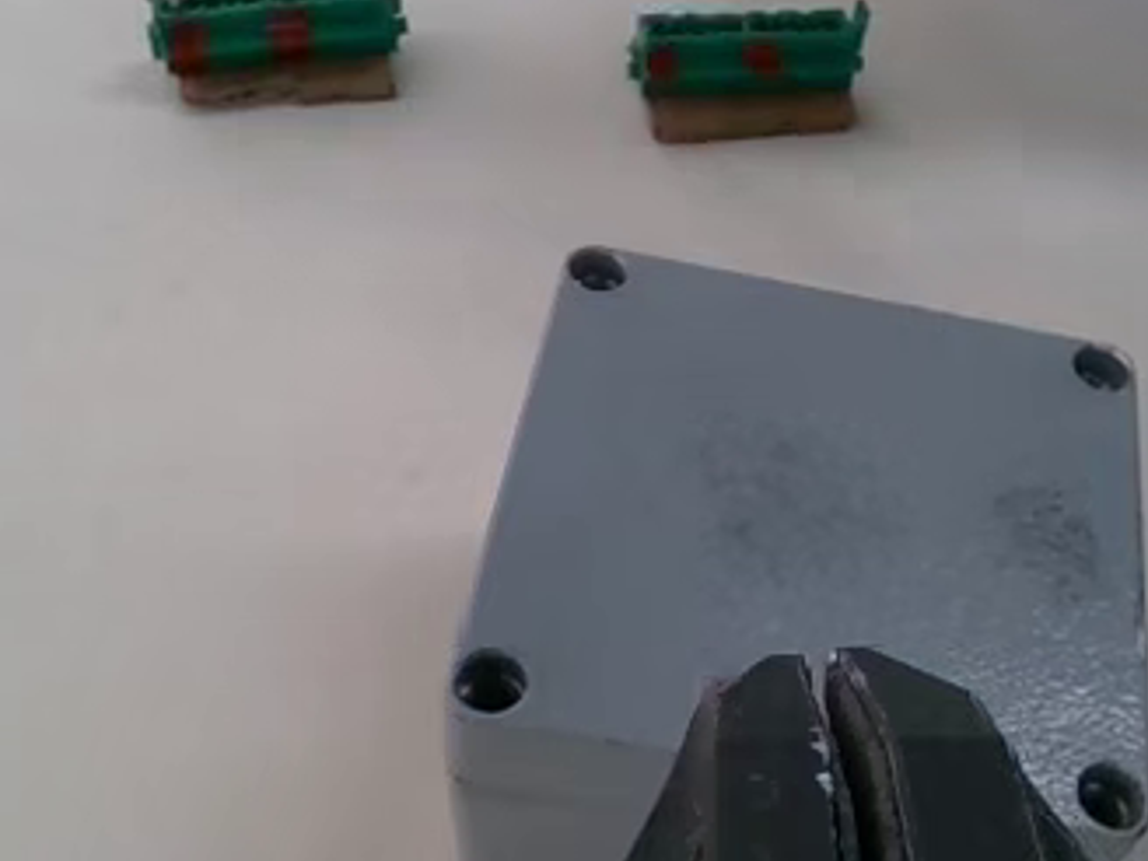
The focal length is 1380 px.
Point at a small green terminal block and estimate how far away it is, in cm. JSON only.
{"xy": [278, 40], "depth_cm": 26.4}
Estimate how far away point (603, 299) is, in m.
0.176
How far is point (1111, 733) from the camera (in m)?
0.151
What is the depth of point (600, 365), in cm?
17.0
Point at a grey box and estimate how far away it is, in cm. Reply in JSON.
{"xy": [761, 467], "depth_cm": 16.4}
